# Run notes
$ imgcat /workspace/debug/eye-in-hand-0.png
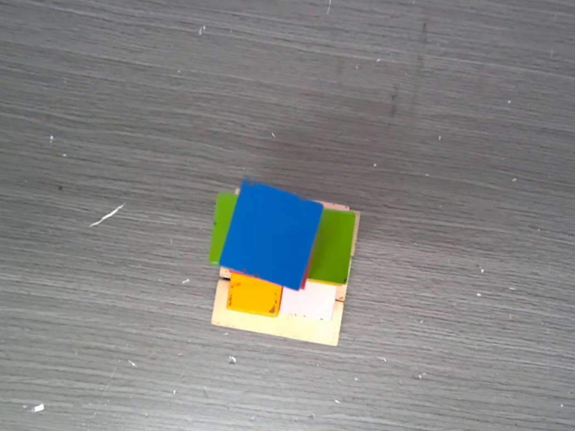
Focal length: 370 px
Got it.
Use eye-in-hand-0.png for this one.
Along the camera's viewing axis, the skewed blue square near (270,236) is 13.0 centimetres out.
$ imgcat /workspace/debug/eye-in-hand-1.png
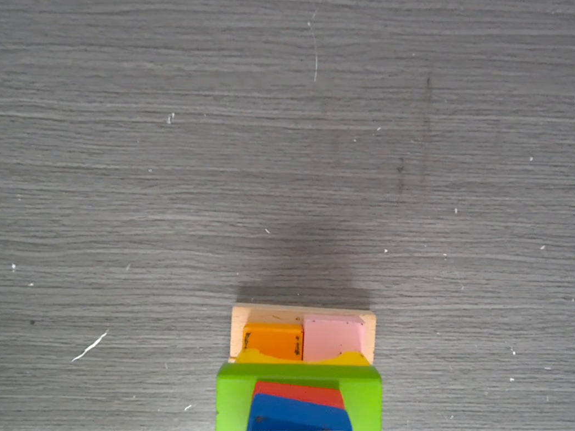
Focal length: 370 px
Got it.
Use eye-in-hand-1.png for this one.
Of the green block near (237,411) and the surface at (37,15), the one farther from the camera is the surface at (37,15).
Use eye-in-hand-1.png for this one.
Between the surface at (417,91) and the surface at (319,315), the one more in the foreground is the surface at (319,315).
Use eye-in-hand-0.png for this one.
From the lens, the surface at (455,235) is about 23.0 centimetres away.
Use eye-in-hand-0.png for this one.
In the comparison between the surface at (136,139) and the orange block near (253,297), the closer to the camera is the orange block near (253,297).
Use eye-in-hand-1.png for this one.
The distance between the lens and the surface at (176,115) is 21.0 centimetres.
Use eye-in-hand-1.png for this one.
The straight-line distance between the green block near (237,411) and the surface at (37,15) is 21.6 centimetres.
